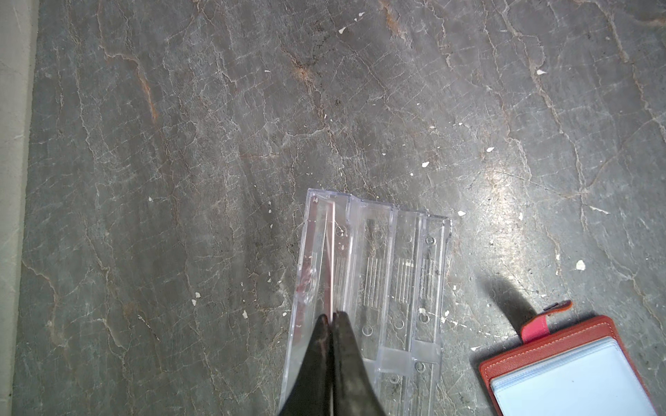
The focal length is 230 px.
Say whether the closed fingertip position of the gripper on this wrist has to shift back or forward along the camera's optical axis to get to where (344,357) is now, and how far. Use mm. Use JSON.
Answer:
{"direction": "back", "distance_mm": 26}

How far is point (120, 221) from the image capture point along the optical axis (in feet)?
0.81

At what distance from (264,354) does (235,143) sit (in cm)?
19.2

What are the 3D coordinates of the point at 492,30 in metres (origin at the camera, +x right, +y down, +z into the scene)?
(0.150, -0.146, 0.217)

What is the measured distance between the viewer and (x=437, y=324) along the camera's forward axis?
0.646 feet

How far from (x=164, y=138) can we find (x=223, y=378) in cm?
23.2

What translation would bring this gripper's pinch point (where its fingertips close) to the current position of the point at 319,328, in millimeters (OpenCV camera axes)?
(-4, -8, -13)

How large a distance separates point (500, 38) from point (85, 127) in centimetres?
44.4

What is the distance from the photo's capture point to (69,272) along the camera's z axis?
0.25 meters

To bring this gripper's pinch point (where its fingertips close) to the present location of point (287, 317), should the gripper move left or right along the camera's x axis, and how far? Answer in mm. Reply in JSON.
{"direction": "left", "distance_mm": 40}

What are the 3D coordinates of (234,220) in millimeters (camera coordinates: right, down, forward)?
(-96, 21, 230)

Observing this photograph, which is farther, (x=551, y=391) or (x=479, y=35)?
(x=479, y=35)

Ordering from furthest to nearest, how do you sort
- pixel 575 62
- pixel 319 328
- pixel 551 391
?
1. pixel 575 62
2. pixel 551 391
3. pixel 319 328

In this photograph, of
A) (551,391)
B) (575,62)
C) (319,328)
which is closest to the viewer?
(319,328)

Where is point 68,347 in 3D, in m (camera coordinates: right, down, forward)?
(-0.271, 0.145, 0.239)

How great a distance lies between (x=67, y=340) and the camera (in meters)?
0.24

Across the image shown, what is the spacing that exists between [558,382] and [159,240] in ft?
1.19

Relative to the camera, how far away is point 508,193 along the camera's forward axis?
0.657ft

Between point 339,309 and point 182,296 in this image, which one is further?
point 182,296

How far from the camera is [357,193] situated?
0.22 meters

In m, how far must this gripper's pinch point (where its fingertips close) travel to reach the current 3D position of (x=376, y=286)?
0.12

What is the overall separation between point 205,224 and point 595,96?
37.0 cm

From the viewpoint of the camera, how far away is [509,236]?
19.7 centimetres

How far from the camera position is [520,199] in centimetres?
19.9

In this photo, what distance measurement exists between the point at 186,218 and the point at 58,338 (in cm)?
17.9

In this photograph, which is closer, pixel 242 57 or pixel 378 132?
pixel 378 132

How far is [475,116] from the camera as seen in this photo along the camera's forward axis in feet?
0.69
